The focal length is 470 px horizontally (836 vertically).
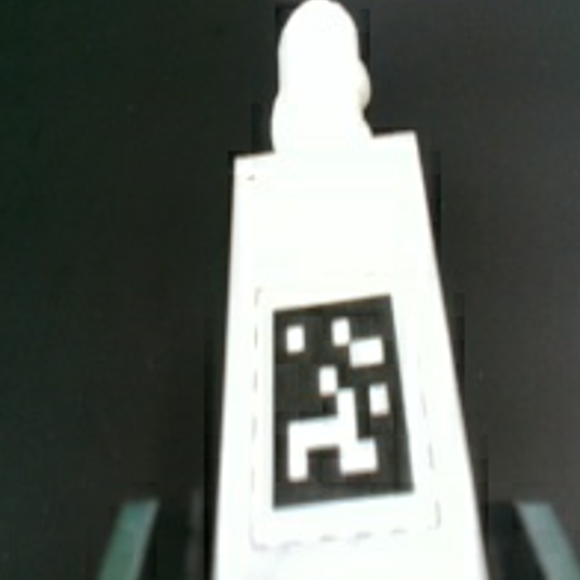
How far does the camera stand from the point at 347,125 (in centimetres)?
10.1

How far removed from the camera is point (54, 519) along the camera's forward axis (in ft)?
0.347

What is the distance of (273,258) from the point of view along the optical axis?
82 mm

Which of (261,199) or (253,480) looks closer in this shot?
(253,480)

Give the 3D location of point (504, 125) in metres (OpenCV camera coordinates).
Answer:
(0.062, -0.027, 0.134)

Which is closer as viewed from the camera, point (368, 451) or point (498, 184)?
point (368, 451)

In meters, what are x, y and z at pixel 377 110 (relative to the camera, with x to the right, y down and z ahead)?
(0.027, -0.031, 0.143)

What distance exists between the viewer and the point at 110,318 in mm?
125

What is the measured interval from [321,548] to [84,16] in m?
0.162

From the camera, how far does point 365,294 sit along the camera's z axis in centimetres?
7.8

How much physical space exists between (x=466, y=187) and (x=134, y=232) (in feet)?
0.307

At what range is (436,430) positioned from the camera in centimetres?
6.8

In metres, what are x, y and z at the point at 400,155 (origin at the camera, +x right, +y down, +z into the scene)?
(0.021, -0.015, 0.089)

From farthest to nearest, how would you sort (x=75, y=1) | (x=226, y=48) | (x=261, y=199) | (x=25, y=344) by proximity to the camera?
1. (x=75, y=1)
2. (x=226, y=48)
3. (x=25, y=344)
4. (x=261, y=199)

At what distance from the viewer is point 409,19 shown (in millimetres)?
158

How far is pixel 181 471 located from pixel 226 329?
2.3cm

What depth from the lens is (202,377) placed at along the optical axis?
11.5cm

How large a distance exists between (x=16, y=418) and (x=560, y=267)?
13.6cm

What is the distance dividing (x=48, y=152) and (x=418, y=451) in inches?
5.27

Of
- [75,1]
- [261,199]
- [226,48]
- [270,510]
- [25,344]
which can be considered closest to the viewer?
[270,510]

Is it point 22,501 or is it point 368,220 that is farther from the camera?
point 22,501

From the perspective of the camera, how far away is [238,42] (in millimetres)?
163

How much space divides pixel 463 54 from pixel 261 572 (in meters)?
0.122
